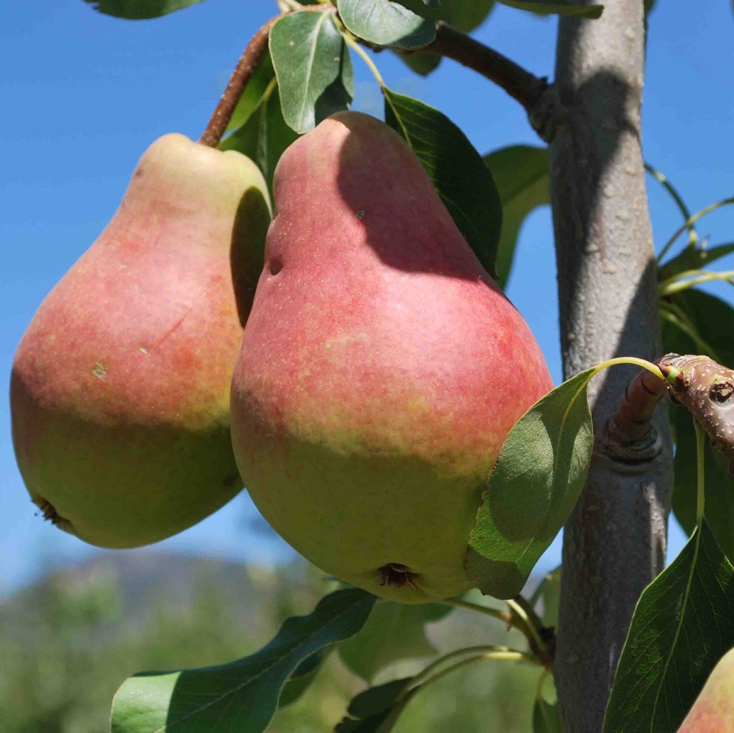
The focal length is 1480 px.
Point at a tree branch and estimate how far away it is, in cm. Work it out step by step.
Position in the image: (246, 75)
Opposite edges: (200, 141), (306, 5)
Apparent size = sqrt((306 - 200)^2 + (141 - 5)^2) = 172 px
Real size ≈ 4.5 cm
Distance from the camera = focal length * real size / apparent size = 1480 * 4.5 / 172 = 38.7 cm
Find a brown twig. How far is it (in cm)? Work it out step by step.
Position in the image: (503, 76)
Opposite edges: (437, 29), (561, 119)
Apparent size = sqrt((561 - 437)^2 + (119 - 29)^2) = 153 px
Real size ≈ 4.0 cm
Distance from the camera = focal length * real size / apparent size = 1480 * 4.0 / 153 = 38.7 cm
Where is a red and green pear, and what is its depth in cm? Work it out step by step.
Position in the image: (374, 369)
Opposite edges: (352, 112), (396, 600)
Apparent size = sqrt((396 - 352)^2 + (600 - 112)^2) = 490 px
Real size ≈ 10.0 cm
Distance from the camera = focal length * real size / apparent size = 1480 * 10.0 / 490 = 30.2 cm
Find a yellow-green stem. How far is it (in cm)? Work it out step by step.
Position in the image: (464, 662)
Opposite edges: (398, 698), (533, 657)
Apparent size = sqrt((533 - 398)^2 + (698 - 657)^2) = 141 px
Real size ≈ 3.8 cm
Distance from the camera = focal length * real size / apparent size = 1480 * 3.8 / 141 = 39.9 cm
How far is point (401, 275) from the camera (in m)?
0.31
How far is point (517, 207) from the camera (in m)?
0.50
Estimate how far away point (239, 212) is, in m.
0.37
